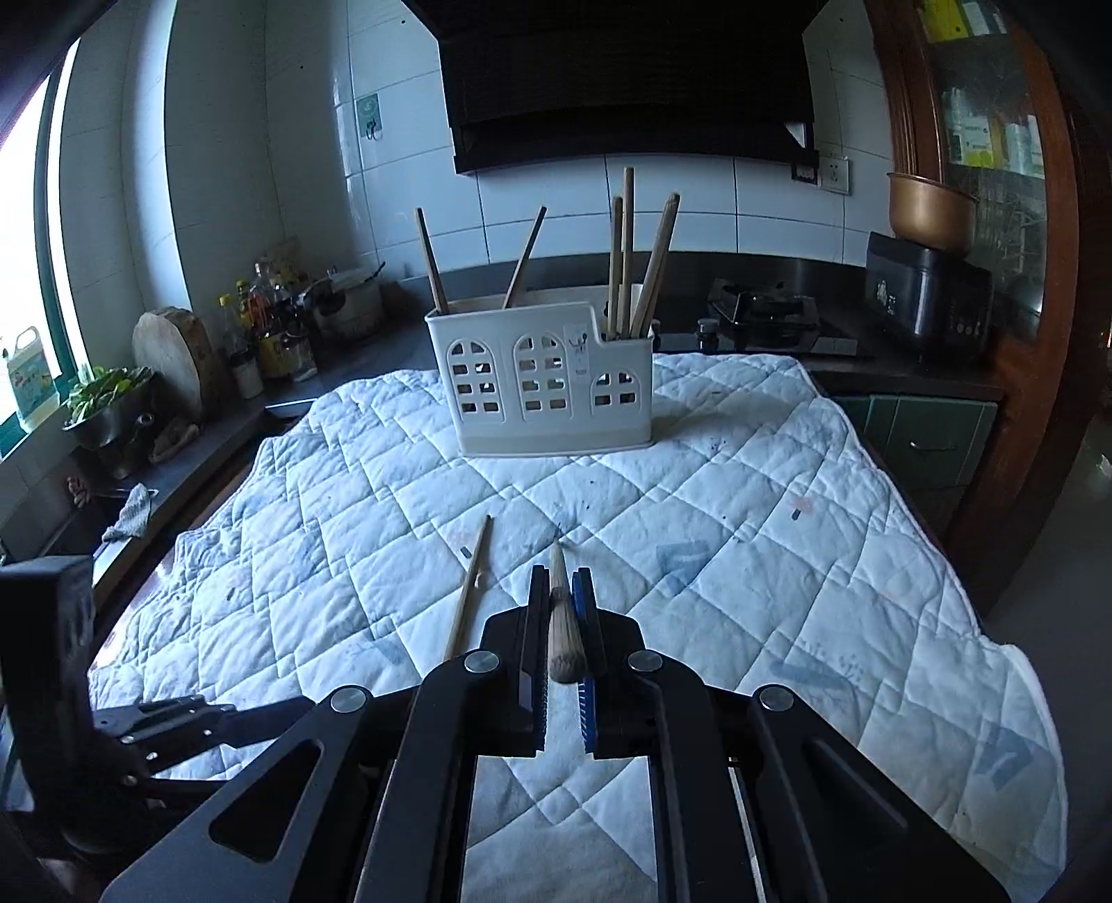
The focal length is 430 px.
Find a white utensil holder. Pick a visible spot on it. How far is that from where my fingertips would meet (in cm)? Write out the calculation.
Where the fingertips would meet: pixel (557, 591), depth ≈ 12.9 cm
White utensil holder: pixel (530, 377), depth ≈ 36.2 cm
Ahead = object depth - fingertip depth = 36.2 - 12.9 = 23.3 cm
Right of the fingertips ≈ -2.1 cm
Down from the fingertips ≈ -11.9 cm
Straight-line distance = √(ahead² + right² + down²) = √(23.3² + (-2.1)² + (-11.9)²) = 26.2 cm
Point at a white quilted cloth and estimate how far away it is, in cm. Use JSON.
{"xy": [762, 553], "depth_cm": 27.2}
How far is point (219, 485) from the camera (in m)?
0.612
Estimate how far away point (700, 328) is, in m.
0.706
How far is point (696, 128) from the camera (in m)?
0.715
